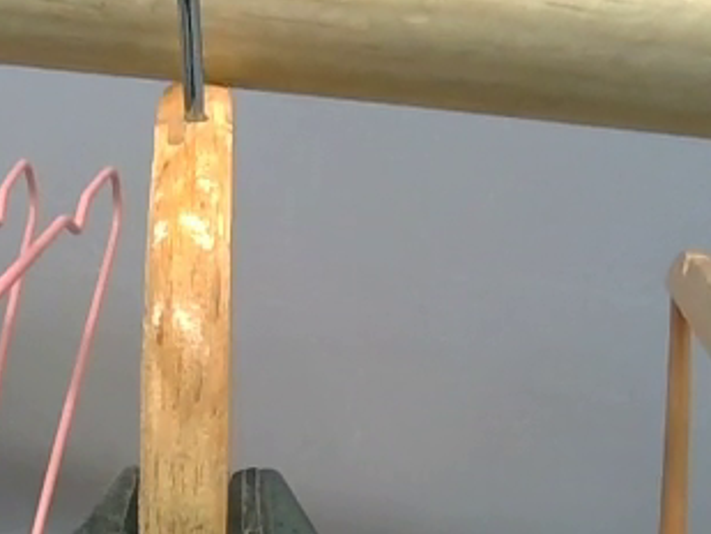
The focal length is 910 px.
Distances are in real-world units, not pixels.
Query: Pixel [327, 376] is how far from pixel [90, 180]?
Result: ~192 millimeters
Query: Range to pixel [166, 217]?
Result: ~113 millimeters
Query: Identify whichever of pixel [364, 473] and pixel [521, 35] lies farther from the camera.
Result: Pixel [364, 473]
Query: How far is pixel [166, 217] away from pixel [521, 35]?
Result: ~62 millimeters
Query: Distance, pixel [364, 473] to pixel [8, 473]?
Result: ~284 millimeters
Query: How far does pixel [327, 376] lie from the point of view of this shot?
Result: ~585 millimeters
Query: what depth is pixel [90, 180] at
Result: ~528 millimeters
